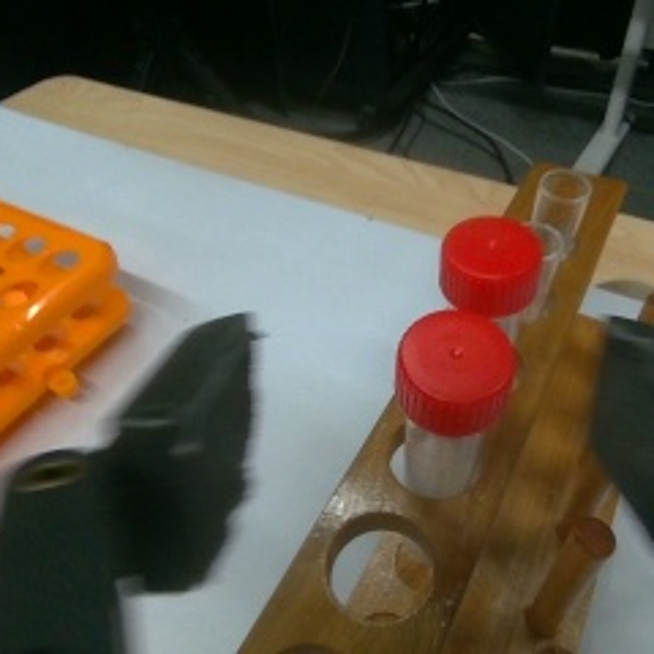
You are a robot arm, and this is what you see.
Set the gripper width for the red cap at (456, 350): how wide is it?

2.0 centimetres.

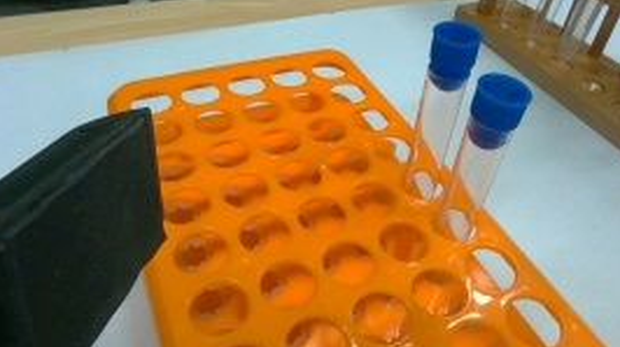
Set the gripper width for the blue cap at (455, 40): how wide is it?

1.4 centimetres.

